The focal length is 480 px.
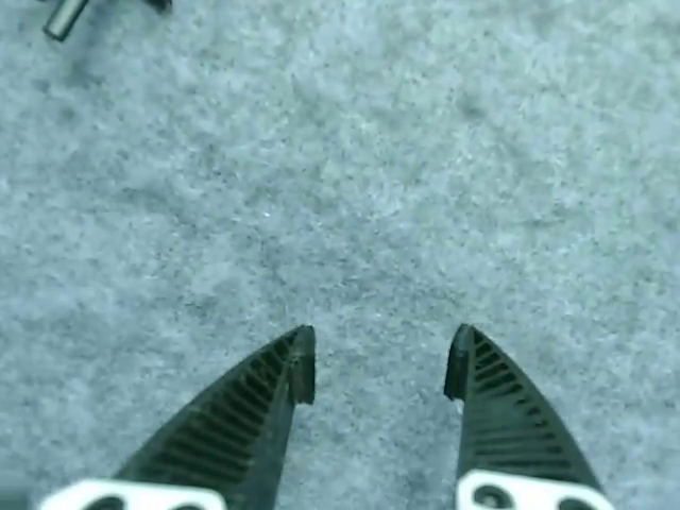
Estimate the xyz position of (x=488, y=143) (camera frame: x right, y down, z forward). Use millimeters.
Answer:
(40, -32, 140)

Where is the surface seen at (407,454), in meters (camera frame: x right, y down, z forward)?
(0.016, 0.058, 0.140)

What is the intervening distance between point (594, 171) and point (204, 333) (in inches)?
4.83

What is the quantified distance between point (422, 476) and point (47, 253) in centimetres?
12.3

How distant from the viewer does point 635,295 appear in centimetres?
14.5

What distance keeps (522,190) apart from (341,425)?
8.6cm

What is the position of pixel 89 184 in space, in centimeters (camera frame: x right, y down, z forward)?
(-7.2, -1.9, 13.2)

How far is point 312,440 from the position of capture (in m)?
0.137

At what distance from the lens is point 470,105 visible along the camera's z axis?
0.139 meters

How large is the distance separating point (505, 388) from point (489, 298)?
0.140 ft

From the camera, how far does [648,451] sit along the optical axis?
0.145 metres

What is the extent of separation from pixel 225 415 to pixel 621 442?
0.121 meters

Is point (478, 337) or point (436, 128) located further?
point (436, 128)

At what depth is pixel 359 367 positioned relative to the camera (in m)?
0.138

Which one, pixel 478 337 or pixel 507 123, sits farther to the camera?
pixel 507 123

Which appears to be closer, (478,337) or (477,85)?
(478,337)

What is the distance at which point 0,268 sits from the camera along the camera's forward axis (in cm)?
13.1

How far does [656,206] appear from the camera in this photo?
0.145m

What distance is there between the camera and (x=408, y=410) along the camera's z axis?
139 millimetres

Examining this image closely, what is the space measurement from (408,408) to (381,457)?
0.016 metres

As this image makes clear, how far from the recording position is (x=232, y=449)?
0.084 meters
